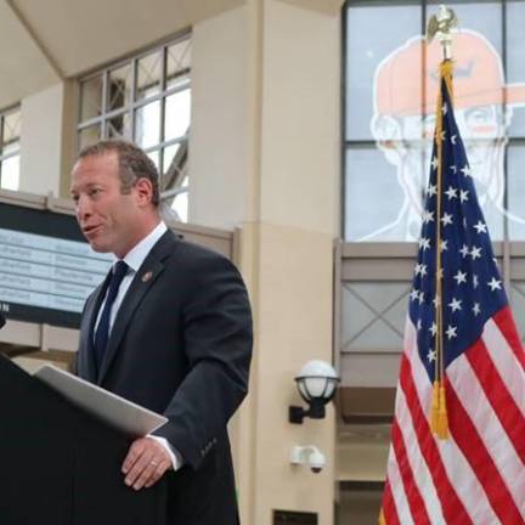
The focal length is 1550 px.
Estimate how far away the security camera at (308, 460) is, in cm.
1510.9
